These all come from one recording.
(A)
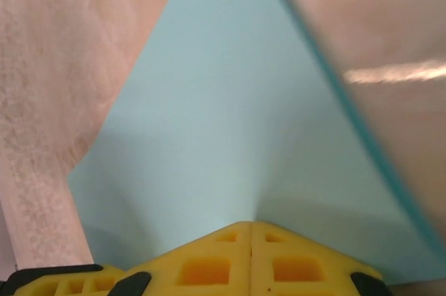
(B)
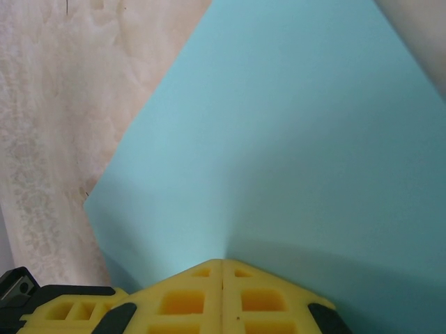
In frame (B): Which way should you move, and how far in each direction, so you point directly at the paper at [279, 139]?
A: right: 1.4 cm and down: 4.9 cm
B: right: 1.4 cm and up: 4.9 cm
B

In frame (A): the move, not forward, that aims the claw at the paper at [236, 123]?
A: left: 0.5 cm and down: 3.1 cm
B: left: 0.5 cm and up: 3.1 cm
B

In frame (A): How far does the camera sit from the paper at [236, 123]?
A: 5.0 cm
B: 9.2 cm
B

